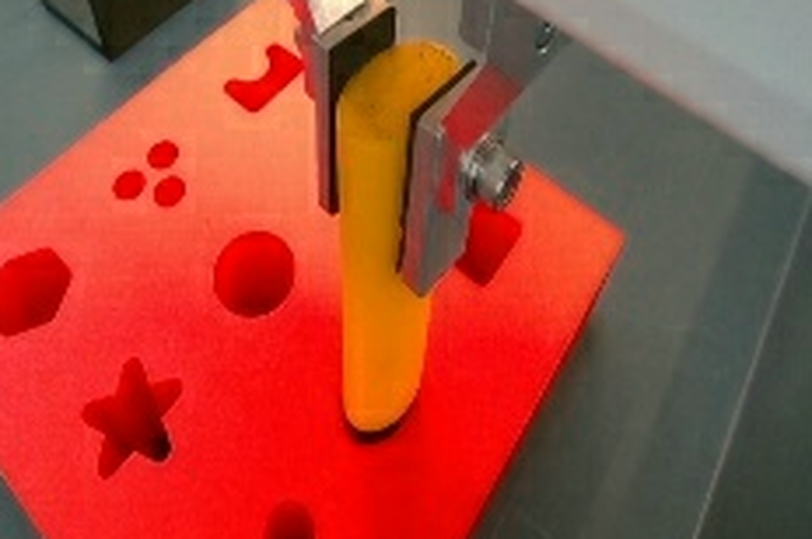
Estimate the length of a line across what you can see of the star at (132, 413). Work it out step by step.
True size: about 3.1 cm
Endpoints: (92, 426), (172, 401)
Size in pixels = sqrt((172 - 92)^2 + (426 - 401)^2) = 84 px
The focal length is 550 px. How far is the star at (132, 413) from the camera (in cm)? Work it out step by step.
Distance from the camera = focal length * true size / size in pixels = 550 * 3.1 / 84 = 20.3 cm
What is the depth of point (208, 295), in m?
0.229
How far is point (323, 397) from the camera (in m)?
0.210
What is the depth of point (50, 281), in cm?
25.0
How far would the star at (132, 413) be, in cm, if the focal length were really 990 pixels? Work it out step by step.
Distance from the camera = focal length * true size / size in pixels = 990 * 3.1 / 84 = 36.5 cm
